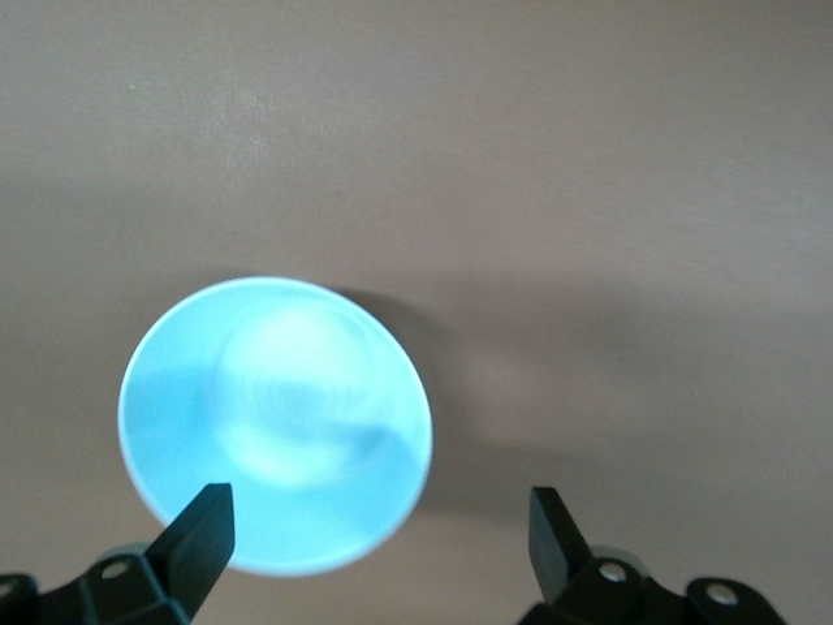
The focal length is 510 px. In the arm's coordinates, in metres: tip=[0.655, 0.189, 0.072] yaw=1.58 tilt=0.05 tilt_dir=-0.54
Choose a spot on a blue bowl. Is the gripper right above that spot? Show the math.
Blue bowl: at (267, 387)
Spot straight below the gripper: (397, 431)
Error right in the picture ≈ -0.059 m
Error up in the picture ≈ 0.017 m
Picture right, in the arm's axes = (cos(yaw), sin(yaw)) = (cos(1.58), sin(1.58)) = (-0.009, 1.000)
Picture up, in the arm's axes = (-sin(yaw), cos(yaw)) = (-1.000, -0.009)
Move = error right × picture right + error up × picture up = -0.059 × (-0.009, 1.000) + 0.017 × (-1.000, -0.009) = (-0.016, -0.059) m
New position = tip + move = (0.655, 0.189) + (-0.016, -0.059) = (0.639, 0.130) m
Length of the move = √((-0.016)² + (-0.059)²) = 0.061 m
Lined up (within 0.02 m)? 0.061 ≥ 0.02, so no
